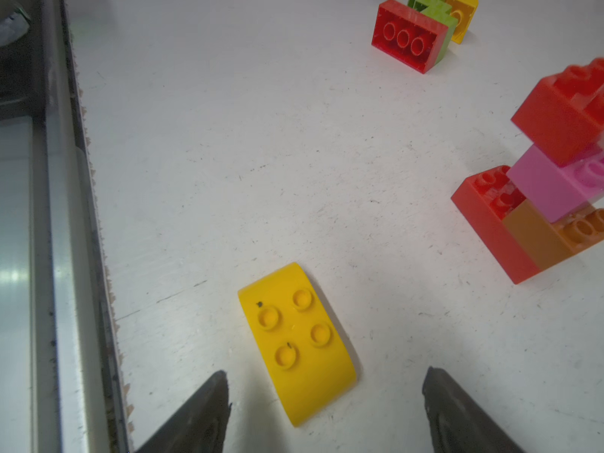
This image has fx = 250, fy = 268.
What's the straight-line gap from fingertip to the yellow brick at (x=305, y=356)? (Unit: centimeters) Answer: I estimate 1.1 centimeters.
